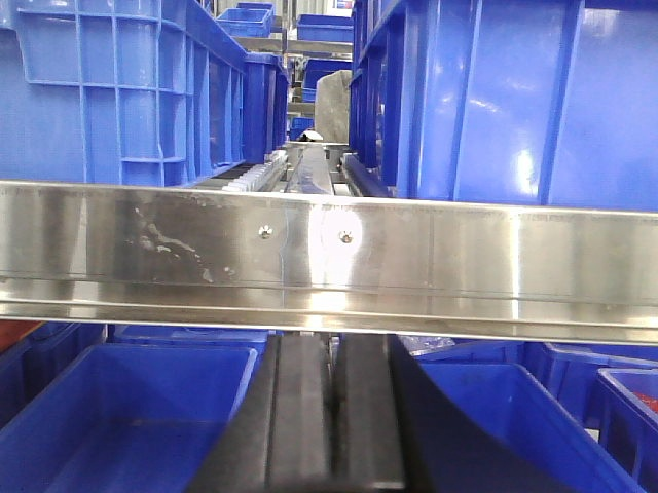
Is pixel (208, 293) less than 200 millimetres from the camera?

no

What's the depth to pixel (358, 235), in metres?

around 0.351 metres

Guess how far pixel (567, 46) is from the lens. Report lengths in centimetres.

around 33.7 centimetres

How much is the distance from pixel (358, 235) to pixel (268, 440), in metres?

around 0.272 metres

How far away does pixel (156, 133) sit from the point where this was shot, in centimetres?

around 38.9 centimetres

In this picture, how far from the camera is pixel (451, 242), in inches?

around 14.0 inches

